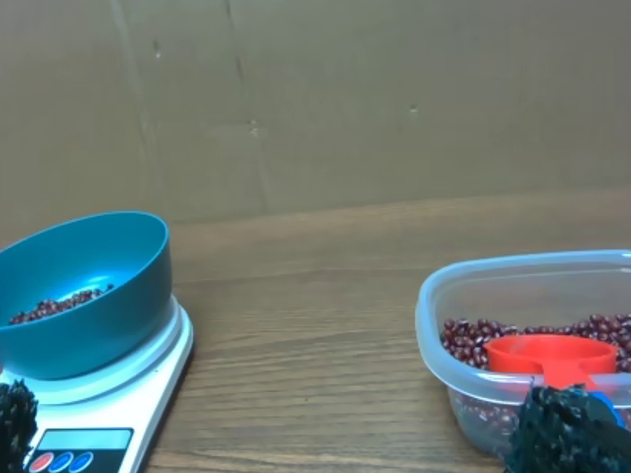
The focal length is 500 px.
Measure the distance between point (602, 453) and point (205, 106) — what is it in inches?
23.27

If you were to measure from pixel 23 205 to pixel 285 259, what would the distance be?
1.413ft

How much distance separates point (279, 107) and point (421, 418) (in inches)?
15.76

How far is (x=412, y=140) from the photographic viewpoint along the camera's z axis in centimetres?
59.6

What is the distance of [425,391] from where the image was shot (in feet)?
1.130

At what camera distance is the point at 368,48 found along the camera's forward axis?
1.825ft

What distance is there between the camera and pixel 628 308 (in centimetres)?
33.2

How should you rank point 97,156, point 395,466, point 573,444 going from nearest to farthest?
point 573,444 → point 395,466 → point 97,156

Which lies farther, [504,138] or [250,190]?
[250,190]

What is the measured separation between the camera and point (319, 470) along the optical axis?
0.981ft

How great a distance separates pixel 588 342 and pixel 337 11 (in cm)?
42.3

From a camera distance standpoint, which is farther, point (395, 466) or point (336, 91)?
point (336, 91)

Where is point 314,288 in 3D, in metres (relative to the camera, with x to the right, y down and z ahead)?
(-0.002, 0.049, 0.478)

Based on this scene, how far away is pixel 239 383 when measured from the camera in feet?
1.233

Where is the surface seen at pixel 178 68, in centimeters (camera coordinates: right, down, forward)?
(-16.6, -20.4, 58.8)

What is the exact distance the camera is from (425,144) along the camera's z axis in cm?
59.7

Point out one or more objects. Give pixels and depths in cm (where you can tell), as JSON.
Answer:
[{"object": "cardboard wall", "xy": [408, 80], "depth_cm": 56.8}, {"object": "tub", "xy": [492, 296], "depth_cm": 34.4}, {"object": "bowl", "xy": [68, 296]}]

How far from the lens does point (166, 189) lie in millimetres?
660
